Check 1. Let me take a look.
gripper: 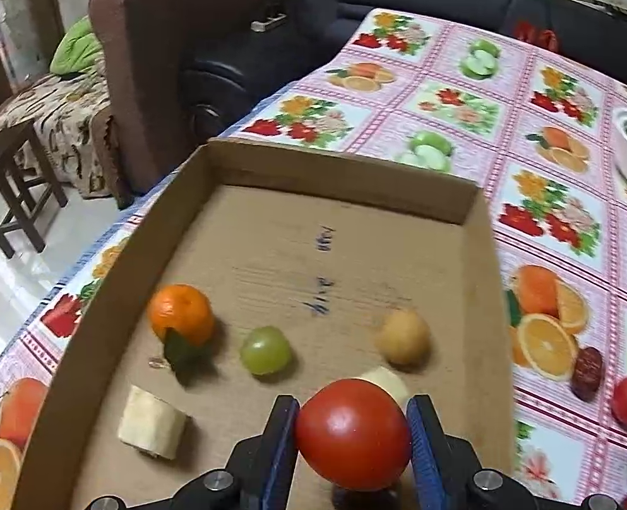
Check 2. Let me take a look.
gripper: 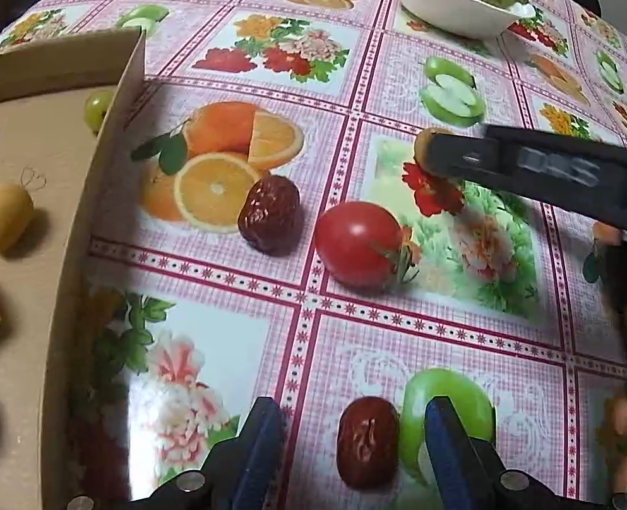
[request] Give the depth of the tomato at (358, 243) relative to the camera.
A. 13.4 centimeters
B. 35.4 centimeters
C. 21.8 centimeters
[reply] A.
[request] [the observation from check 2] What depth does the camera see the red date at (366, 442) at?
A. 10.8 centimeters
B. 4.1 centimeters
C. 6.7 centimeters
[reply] A.
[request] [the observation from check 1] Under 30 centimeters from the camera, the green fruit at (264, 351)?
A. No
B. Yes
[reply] B.
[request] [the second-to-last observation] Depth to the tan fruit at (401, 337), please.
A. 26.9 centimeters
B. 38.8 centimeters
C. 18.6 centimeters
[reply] C.
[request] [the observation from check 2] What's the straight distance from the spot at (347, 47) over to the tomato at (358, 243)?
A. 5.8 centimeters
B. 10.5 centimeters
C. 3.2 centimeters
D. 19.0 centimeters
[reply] D.
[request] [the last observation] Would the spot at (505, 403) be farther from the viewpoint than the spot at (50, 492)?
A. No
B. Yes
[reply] B.
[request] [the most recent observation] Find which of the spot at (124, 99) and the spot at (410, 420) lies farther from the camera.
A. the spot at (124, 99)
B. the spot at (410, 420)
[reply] A.
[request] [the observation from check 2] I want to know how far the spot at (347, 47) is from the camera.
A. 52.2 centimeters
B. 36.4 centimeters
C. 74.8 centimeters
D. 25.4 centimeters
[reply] D.
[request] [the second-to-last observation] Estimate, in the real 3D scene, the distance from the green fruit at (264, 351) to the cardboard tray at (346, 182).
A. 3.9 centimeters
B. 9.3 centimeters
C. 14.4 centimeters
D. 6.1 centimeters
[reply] C.
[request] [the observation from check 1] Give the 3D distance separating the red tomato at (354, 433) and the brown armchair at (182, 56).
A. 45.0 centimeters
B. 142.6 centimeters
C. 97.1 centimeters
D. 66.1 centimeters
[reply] B.
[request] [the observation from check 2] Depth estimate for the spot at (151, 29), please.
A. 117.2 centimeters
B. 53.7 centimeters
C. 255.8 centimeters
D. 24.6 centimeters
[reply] D.
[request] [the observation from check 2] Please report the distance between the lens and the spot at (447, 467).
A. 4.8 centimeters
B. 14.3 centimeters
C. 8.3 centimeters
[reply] C.
